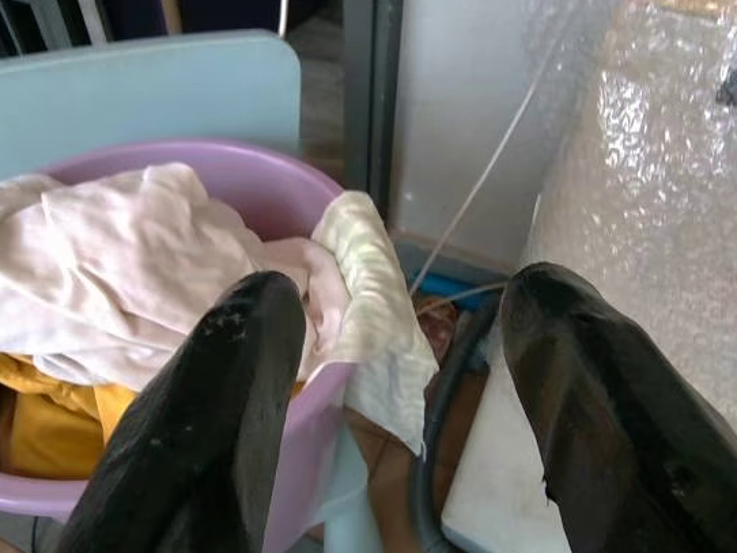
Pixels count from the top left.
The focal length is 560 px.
Prompt: Give a pixel on a white cloth, and its distance along the optical axis in cm. Answer none if you can't see it.
Response: (370,306), 35.0 centimeters

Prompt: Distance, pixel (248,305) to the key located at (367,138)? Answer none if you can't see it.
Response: none

Prompt: Compute the norm of the vector from pixel (273,254) to pixel (729,72).
Response: It comes to 30.0 centimeters.

